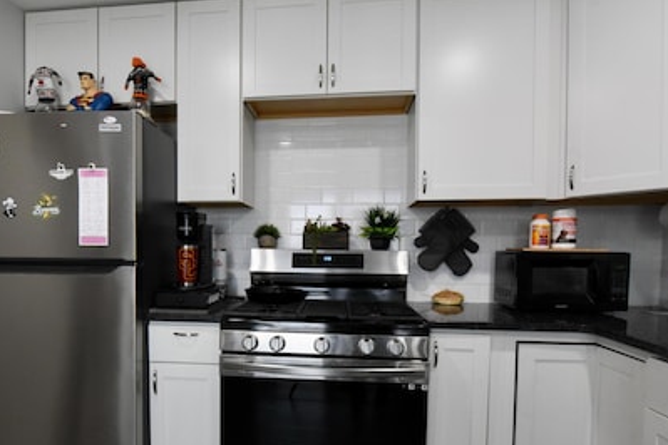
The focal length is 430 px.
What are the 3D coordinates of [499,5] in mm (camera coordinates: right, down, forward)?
(721, -949, 2153)

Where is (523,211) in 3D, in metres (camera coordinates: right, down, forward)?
(0.96, -0.04, 2.37)

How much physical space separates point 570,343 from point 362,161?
4.24 feet

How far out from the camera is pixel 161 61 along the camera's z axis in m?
2.16

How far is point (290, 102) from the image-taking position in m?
2.26

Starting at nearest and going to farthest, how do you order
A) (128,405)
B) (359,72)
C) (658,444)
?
(658,444) < (128,405) < (359,72)

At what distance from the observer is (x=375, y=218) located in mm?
2286

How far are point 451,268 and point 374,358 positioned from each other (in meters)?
0.87

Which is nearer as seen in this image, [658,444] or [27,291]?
[658,444]

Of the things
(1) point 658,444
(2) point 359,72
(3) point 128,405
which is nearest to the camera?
(1) point 658,444

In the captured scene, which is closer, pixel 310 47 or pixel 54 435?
pixel 54 435

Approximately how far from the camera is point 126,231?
1.64 meters

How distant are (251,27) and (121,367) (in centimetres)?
165

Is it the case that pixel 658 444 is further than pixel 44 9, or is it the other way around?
pixel 44 9

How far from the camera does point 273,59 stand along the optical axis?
2.13 m

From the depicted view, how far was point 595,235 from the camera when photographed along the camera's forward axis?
7.75 feet

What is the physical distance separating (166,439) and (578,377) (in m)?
1.67

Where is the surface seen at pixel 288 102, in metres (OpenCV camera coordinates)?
(-0.24, -0.59, 2.25)

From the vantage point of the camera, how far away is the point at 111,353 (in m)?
1.60

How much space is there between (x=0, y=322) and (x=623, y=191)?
8.57 ft

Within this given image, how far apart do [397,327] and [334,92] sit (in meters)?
1.13

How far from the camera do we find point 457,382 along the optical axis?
5.60ft

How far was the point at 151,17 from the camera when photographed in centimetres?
218
